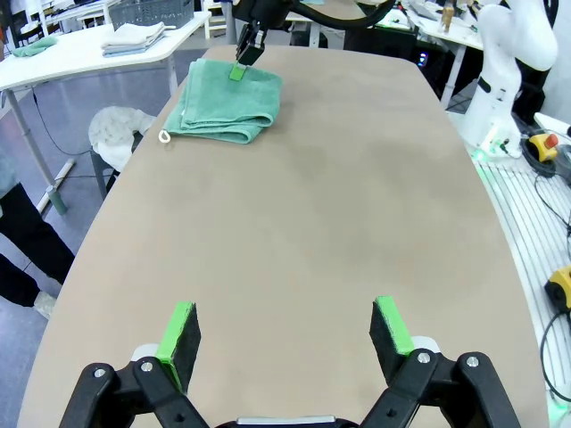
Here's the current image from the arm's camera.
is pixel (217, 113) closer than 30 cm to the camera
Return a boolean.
false
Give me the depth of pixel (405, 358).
Around 9.7 cm.
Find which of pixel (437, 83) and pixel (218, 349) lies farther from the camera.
Pixel (437, 83) is farther.
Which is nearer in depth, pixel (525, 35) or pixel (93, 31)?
Pixel (525, 35) is nearer.
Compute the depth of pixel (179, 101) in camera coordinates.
About 56.7 cm from the camera.
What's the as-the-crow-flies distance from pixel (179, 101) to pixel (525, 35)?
Somewhere around 75.6 cm.
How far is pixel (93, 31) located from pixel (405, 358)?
Around 162.8 cm.
